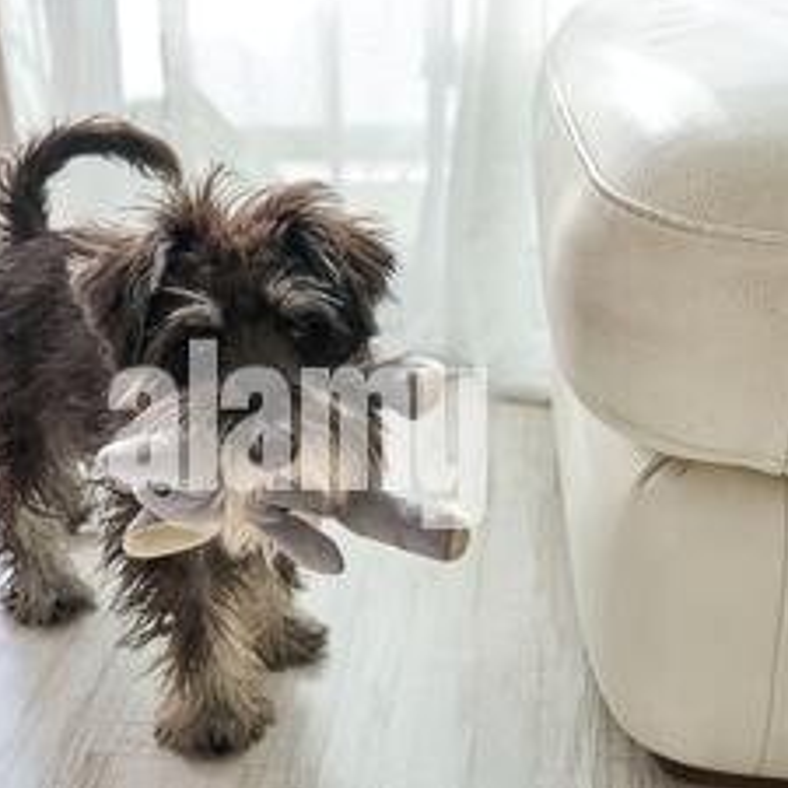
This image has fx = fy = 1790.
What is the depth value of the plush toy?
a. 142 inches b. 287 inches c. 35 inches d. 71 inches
c
